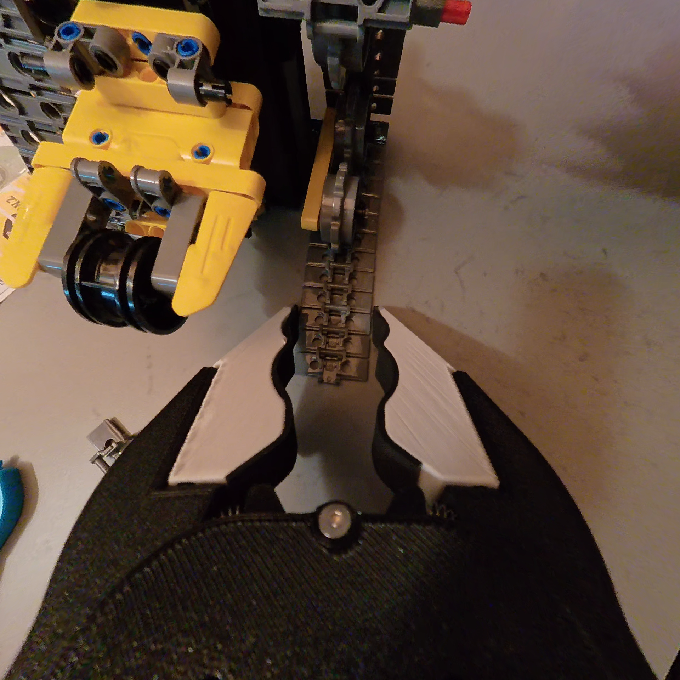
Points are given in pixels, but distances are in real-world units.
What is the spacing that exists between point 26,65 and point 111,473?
4.92 inches

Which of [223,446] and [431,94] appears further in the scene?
[431,94]

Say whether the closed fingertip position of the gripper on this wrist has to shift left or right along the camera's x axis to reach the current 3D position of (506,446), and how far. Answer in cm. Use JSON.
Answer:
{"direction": "right", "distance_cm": 4.1}

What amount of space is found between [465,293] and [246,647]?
0.16m

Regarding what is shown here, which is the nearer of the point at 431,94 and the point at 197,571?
the point at 197,571

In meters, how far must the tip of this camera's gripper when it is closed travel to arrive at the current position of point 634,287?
0.17

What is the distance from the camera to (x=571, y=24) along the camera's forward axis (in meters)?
0.21

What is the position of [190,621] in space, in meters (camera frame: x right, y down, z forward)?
(-0.021, 0.040, 0.041)

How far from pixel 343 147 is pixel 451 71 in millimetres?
140

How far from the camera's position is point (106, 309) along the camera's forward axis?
0.273ft

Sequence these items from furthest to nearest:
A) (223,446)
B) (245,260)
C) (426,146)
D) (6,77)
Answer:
(426,146)
(245,260)
(6,77)
(223,446)

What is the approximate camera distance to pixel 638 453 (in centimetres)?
14.3

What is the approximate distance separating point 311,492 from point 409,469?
0.276ft

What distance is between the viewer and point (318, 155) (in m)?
0.13

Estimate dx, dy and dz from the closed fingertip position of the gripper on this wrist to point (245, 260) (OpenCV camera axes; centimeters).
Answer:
(-5.3, -3.0, 0.7)

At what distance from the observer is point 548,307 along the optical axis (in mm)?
160

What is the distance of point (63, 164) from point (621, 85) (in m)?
0.33

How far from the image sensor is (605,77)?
7.84 inches

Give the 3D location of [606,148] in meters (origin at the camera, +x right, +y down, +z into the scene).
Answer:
(0.174, -0.125, 0.186)

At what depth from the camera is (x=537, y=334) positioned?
6.14 inches

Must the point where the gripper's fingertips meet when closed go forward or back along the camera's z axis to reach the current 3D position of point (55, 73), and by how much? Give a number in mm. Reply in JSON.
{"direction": "back", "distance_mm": 78}

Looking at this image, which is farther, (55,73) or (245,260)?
(245,260)

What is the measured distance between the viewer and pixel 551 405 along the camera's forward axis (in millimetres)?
147

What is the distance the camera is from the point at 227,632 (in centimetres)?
4.0

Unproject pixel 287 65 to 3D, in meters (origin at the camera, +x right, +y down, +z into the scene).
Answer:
(-0.018, -0.096, 0.100)

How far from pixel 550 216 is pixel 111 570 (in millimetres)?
238

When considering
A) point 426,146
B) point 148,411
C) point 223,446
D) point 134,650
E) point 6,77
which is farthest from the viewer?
point 426,146
